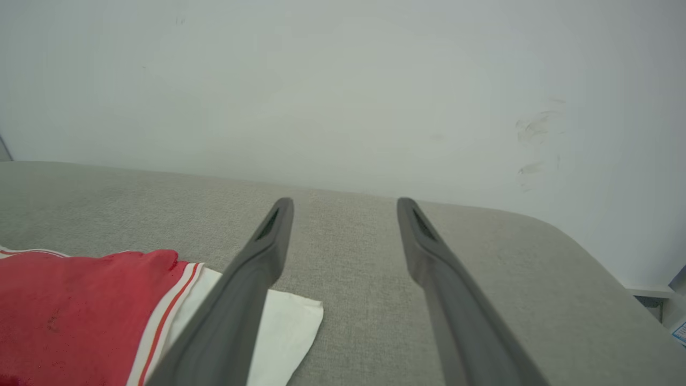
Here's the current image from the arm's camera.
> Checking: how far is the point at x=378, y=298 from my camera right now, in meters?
0.247 meters, roughly.
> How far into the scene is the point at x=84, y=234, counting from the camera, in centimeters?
The camera is 28.8 centimeters from the point at x=84, y=234.
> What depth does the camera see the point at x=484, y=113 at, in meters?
The depth is 0.529 meters.
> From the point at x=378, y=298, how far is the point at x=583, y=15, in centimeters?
Estimated: 60.3 centimeters.
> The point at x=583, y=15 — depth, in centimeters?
43.6 centimeters, roughly.
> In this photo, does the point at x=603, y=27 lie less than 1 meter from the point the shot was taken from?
Yes.
